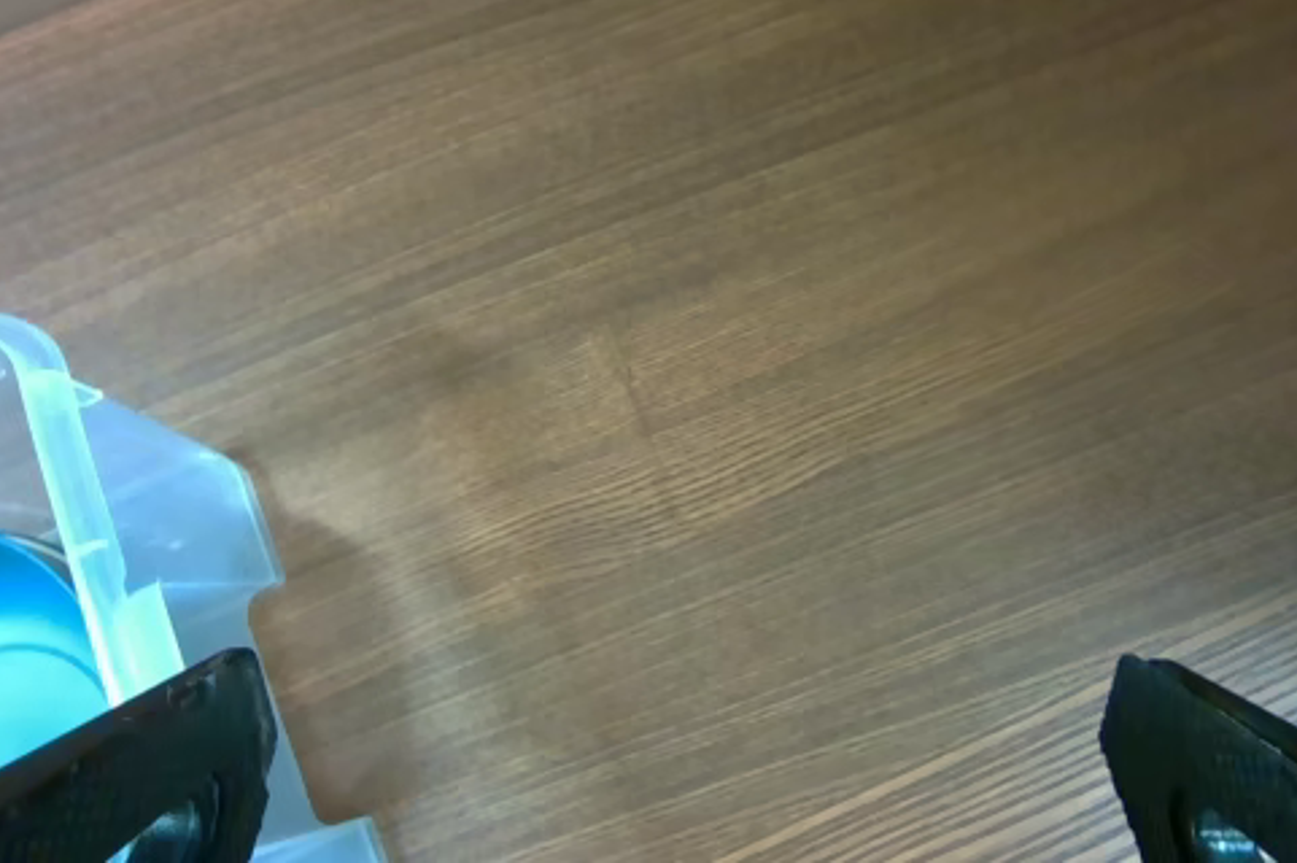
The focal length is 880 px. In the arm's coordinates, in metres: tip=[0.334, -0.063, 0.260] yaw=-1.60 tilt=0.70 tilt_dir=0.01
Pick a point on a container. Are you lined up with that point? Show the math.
Container: at (1, 449)
Where the gripper would land if lowered straight down: (730, 639)
Gap right in the image ≈ -0.262 m
Gap up in the image ≈ 0.062 m
Image right, in the arm's axes = (cos(yaw), sin(yaw)) = (cos(-1.60), sin(-1.60)) = (-0.029, -1.000)
Image up, in the arm's axes = (-sin(yaw), cos(yaw)) = (1.000, -0.029)
Move = gap right * image right + gap up * image up = -0.262 * (-0.029, -1.000) + 0.062 * (1.000, -0.029) = (0.070, 0.260) m
Target = tip + move = (0.334, -0.063) + (0.070, 0.260) = (0.404, 0.197) m
Length of the move = sqrt(0.070^2 + 0.260^2) = 0.269 m
Lined up (within 0.02 m)? 0.269 >= 0.02, so no
